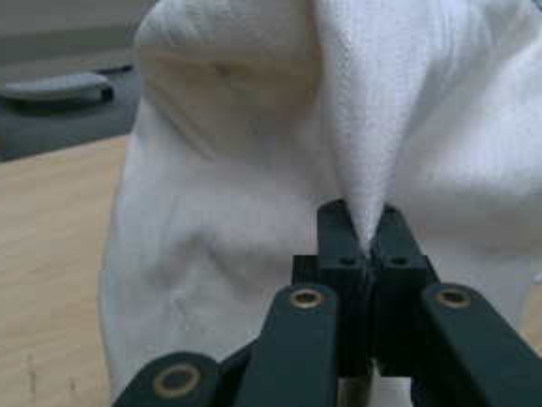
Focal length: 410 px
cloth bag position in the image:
(366, 105)
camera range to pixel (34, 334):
30.3 centimeters
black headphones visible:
No
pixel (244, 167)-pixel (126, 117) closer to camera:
Pixel (244, 167)
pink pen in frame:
No
